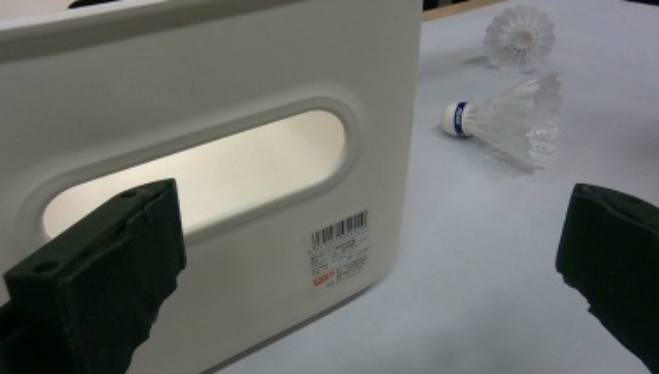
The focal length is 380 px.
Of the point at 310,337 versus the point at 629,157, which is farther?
the point at 629,157

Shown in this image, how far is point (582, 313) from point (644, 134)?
18.7 cm

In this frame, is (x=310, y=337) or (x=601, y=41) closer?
(x=310, y=337)

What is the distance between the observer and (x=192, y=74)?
9.4 centimetres

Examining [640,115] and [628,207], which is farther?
[640,115]

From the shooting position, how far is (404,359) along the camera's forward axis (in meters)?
0.167

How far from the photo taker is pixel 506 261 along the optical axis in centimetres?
20.2

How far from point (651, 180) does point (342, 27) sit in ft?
0.814

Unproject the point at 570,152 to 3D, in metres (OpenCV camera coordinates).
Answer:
(0.174, -0.025, 0.273)

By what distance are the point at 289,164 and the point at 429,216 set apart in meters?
0.105

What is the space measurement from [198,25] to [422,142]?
0.764 feet

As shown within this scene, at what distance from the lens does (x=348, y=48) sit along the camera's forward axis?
0.111 m

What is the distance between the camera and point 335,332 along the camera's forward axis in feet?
0.587

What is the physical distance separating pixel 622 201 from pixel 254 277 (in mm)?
115

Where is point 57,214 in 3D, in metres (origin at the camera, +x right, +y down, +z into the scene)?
(-0.170, 0.017, 0.240)

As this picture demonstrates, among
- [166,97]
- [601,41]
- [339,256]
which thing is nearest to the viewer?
[166,97]

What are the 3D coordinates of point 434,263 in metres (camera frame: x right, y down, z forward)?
(0.057, 0.041, 0.206)

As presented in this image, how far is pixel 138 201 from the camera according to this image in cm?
7.6

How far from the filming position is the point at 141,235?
2.87 inches

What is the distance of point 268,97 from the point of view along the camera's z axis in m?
0.107

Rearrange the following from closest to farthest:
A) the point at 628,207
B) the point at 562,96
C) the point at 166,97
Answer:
the point at 628,207 < the point at 166,97 < the point at 562,96

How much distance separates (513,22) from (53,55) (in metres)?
0.405

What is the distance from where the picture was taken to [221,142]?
306 millimetres
